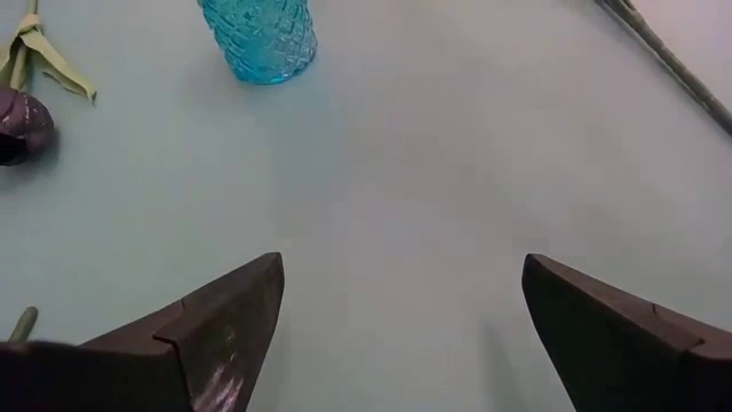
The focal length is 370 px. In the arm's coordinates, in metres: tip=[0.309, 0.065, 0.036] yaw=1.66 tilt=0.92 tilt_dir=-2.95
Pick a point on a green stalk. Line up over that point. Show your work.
Green stalk: at (18, 64)
Spot straight below the gripper: (412, 309)
Offset right in the picture ≈ -0.231 m
Offset up in the picture ≈ 0.151 m
Picture right, in the arm's axes = (cos(yaw), sin(yaw)) = (cos(1.66), sin(1.66)) = (-0.089, 0.996)
Picture up, in the arm's axes = (-sin(yaw), cos(yaw)) = (-0.996, -0.089)
Move = offset right × picture right + offset up × picture up = -0.231 × (-0.089, 0.996) + 0.151 × (-0.996, -0.089) = (-0.130, -0.244) m
New position = tip + move = (0.309, 0.065) + (-0.130, -0.244) = (0.179, -0.179) m
Length of the move = √((-0.130)² + (-0.244)²) = 0.276 m
Lined up to begin with (within 0.02 m)? 0.276 ≥ 0.02, so no
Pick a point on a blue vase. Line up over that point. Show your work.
Blue vase: at (263, 28)
Spot straight below the gripper: (412, 309)
Offset right in the picture ≈ -0.065 m
Offset up in the picture ≈ 0.130 m
Picture right, in the arm's axes = (cos(yaw), sin(yaw)) = (cos(1.66), sin(1.66)) = (-0.089, 0.996)
Picture up, in the arm's axes = (-sin(yaw), cos(yaw)) = (-0.996, -0.089)
Move = offset right × picture right + offset up × picture up = -0.065 × (-0.089, 0.996) + 0.130 × (-0.996, -0.089) = (-0.124, -0.076) m
New position = tip + move = (0.309, 0.065) + (-0.124, -0.076) = (0.185, -0.011) m
Length of the move = √((-0.124)² + (-0.076)²) = 0.145 m
Lined up to begin with (within 0.02 m)? 0.145 ≥ 0.02, so no
